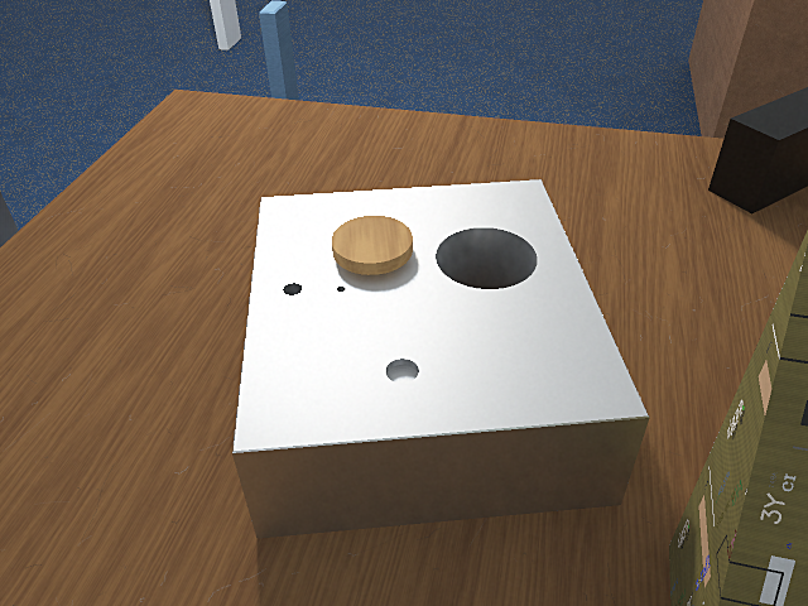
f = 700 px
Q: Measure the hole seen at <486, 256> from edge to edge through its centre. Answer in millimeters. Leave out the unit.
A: 46
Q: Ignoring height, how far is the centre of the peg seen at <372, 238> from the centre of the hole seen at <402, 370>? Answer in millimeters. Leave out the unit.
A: 78
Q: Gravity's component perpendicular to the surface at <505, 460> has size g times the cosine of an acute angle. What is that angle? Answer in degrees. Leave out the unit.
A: 90
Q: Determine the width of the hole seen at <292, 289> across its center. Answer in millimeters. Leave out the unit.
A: 8
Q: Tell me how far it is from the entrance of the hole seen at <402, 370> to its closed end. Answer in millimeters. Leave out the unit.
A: 3
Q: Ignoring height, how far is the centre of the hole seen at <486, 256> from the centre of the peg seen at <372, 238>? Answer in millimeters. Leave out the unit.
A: 52
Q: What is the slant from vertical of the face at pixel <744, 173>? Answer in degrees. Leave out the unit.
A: 0
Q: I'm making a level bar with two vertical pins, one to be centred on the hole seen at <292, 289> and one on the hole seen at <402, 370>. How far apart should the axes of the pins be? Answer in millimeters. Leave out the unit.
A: 68
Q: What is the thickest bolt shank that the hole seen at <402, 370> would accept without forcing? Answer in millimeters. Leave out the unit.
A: 13
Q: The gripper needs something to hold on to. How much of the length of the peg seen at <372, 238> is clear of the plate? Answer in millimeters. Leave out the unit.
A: 7
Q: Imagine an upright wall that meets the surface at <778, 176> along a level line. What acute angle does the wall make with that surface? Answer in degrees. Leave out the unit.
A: 0
